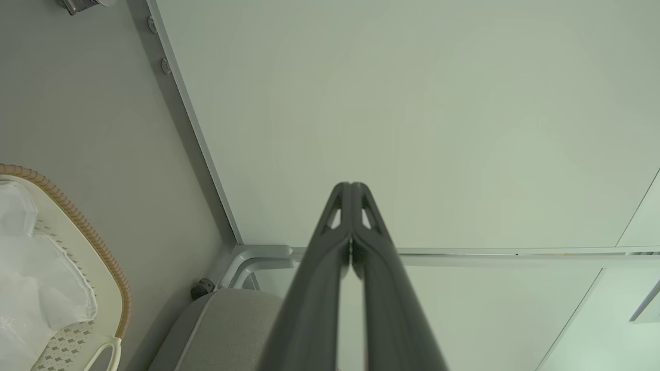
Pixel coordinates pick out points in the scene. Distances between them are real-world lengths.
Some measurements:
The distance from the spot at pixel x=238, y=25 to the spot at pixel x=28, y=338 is 24.1 inches.
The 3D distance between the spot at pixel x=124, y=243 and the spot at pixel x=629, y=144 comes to 43.7 inches.
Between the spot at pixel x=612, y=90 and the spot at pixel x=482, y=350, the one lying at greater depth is the spot at pixel x=482, y=350.
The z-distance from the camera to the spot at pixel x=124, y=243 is 23.8 inches.
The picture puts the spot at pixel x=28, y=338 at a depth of 15.2 inches.
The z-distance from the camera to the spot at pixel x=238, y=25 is 22.9 inches.
